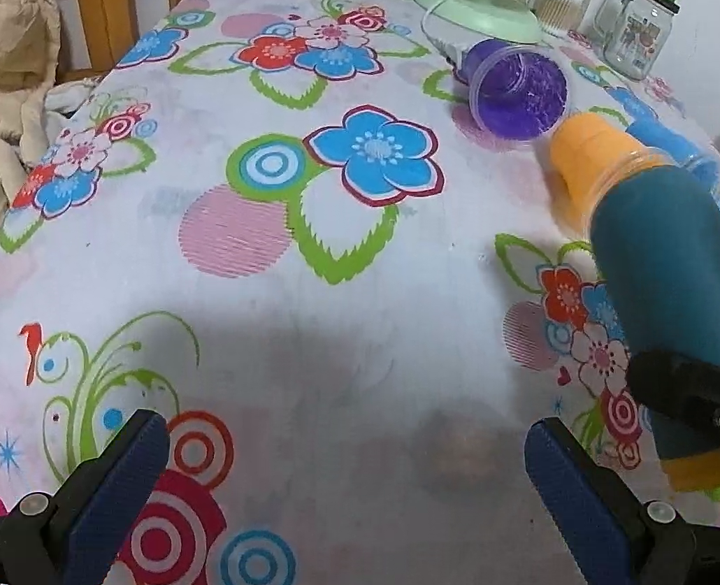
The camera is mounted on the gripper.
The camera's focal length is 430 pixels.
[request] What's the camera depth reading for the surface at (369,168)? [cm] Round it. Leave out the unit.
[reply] 25
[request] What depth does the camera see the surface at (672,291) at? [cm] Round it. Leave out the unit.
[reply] 11
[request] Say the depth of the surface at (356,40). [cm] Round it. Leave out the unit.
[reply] 35
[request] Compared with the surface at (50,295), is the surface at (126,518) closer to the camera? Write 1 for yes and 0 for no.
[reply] 1
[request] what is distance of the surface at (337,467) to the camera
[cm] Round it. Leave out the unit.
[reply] 15
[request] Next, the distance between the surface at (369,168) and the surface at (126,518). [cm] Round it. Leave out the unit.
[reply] 22
